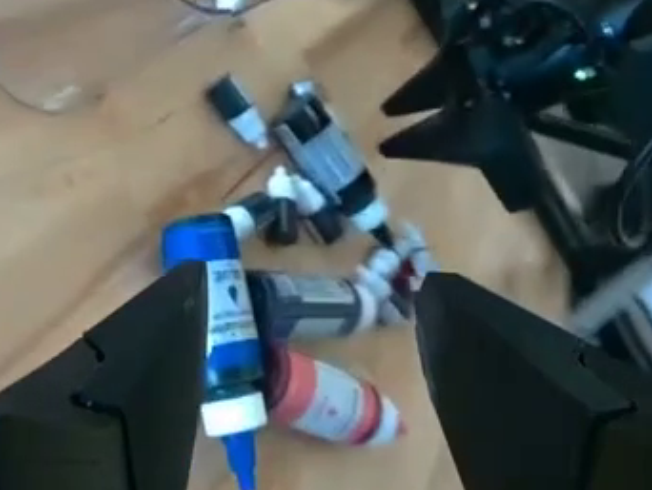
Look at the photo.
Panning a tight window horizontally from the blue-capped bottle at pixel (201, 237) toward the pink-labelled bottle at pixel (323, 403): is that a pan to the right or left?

right

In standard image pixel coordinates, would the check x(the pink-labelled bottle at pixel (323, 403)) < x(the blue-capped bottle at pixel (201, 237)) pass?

no

